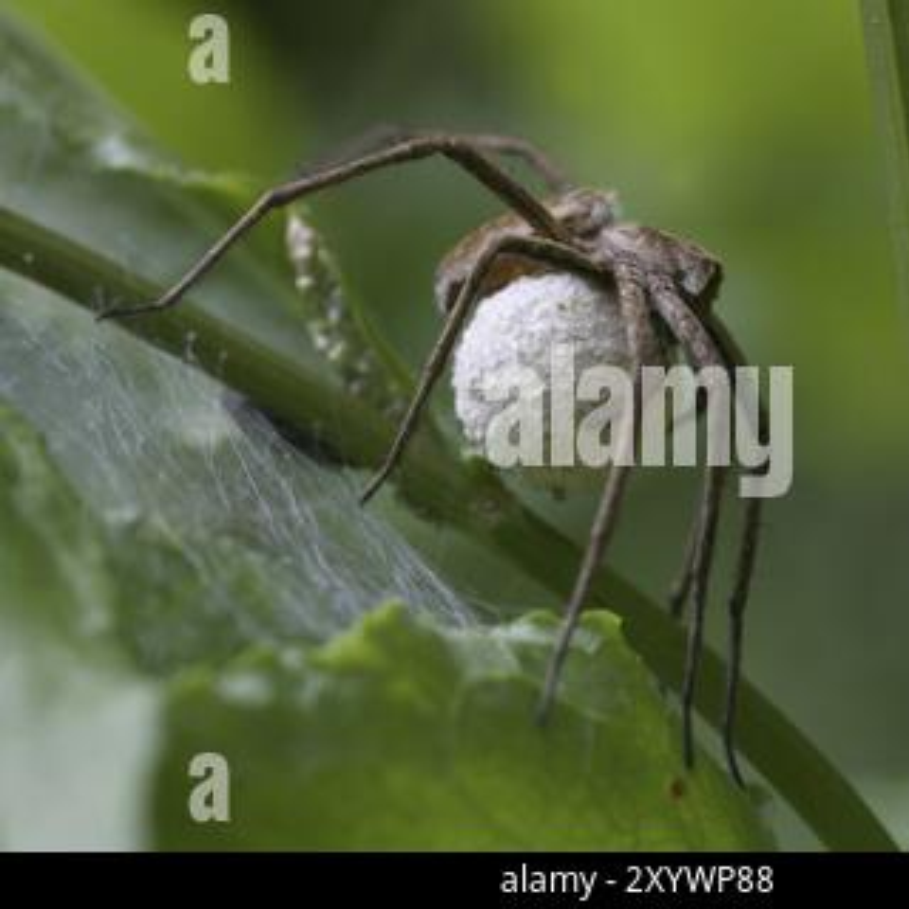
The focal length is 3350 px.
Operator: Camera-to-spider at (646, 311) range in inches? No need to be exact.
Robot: 5 inches
